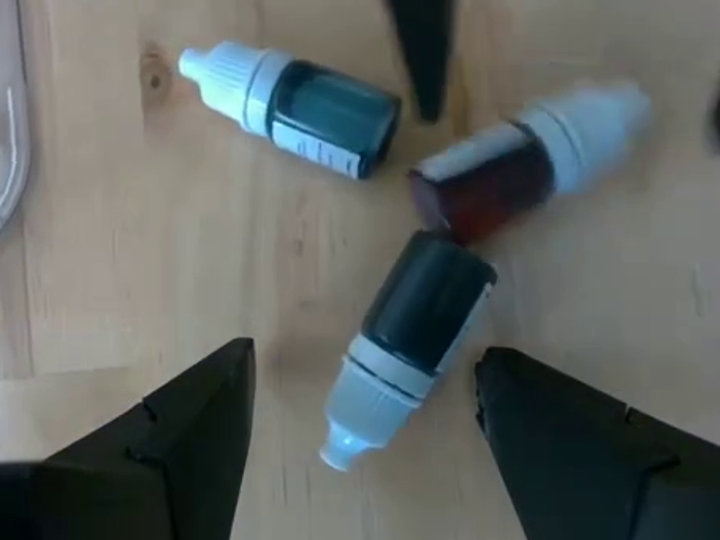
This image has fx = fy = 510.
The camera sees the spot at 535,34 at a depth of 0.125 m.
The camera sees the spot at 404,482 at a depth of 0.112 m.
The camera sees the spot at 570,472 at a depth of 0.076 m.
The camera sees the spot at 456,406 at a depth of 0.114 m.
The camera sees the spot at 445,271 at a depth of 0.101 m.
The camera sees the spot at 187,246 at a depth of 0.123 m.
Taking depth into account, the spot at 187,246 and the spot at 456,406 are 0.073 m apart.
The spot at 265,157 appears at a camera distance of 0.125 m.
